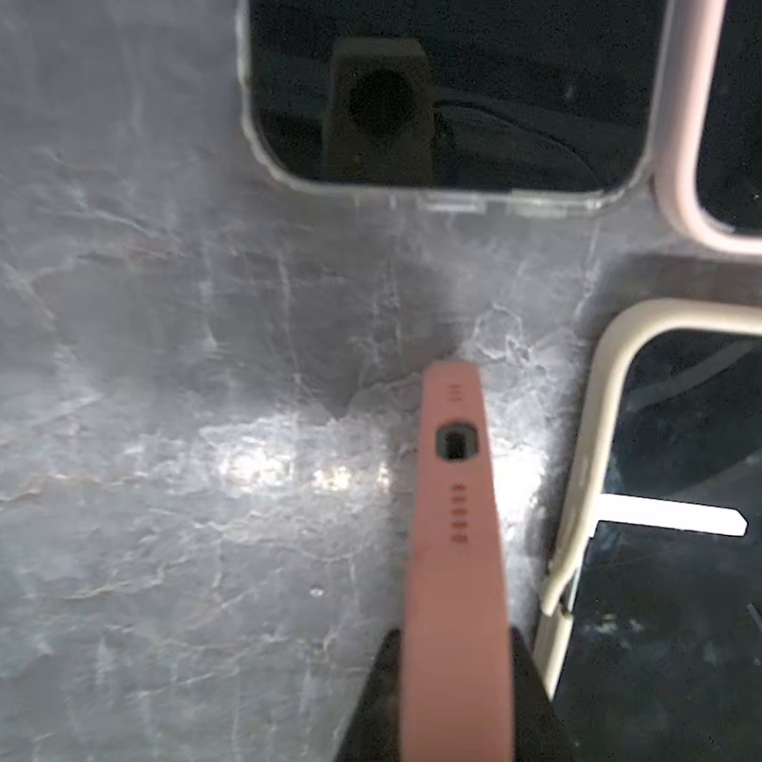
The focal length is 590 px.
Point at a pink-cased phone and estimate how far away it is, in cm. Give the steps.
Pixel: (458, 677)
Edges: (406, 601), (506, 601)
Apparent size = 506 - 406 = 100 px
True size ≈ 1.2 cm
Depth = focal length · true size / apparent size = 590 · 1.2 / 100 = 7.1 cm
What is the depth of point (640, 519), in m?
0.13
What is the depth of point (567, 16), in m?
0.10
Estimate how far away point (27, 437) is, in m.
0.12
